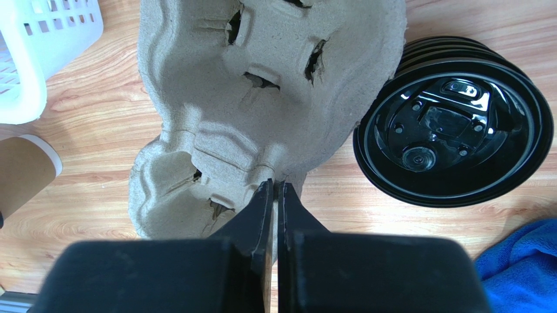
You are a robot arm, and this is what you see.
The estimated depth of point 64,157 from the camera is 342 mm.
The z-distance from the camera to point 288,117 is 152 mm.
Weighing point 436,173 against point 200,25 for camera distance, the nearer is point 200,25.
Point 287,220 lies at roughly 92 mm from the camera.
The camera sees point 219,164 at a depth of 148 mm.
The picture puts point 116,223 at a depth of 384 mm.
The real-world distance between point 116,223 and point 200,25 is approximately 348 mm.
